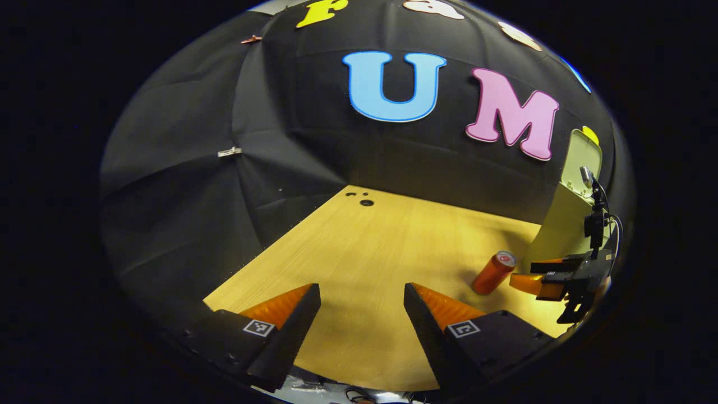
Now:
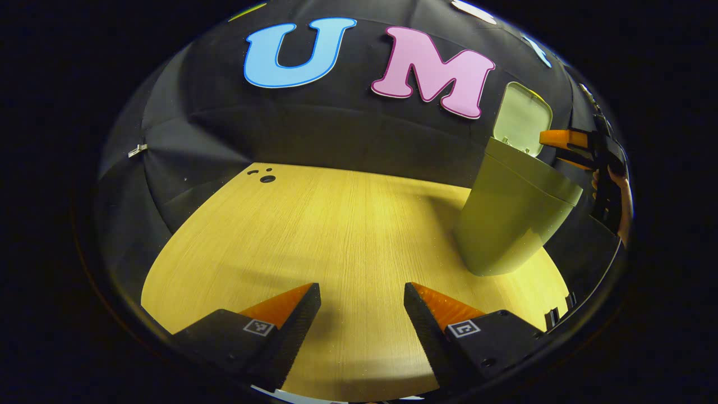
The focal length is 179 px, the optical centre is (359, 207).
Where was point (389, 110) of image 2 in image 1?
[479, 152]
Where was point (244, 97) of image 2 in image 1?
[349, 124]
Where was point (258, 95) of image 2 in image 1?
[364, 124]
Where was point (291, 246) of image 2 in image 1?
[398, 264]
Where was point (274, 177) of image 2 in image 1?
[372, 202]
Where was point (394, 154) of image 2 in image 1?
[478, 191]
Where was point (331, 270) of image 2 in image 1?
[432, 286]
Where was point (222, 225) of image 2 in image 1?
[330, 239]
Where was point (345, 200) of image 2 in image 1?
[438, 229]
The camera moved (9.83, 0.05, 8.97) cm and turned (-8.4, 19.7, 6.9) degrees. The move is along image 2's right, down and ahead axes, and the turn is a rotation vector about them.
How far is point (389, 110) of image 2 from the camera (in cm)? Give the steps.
Match in image 1: (479, 152)
Lens distortion: too large to triangulate
Depth ≈ 43.8 cm
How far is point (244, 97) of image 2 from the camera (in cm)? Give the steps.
Match in image 1: (349, 124)
Lens distortion: too large to triangulate
Depth ≈ 37.2 cm
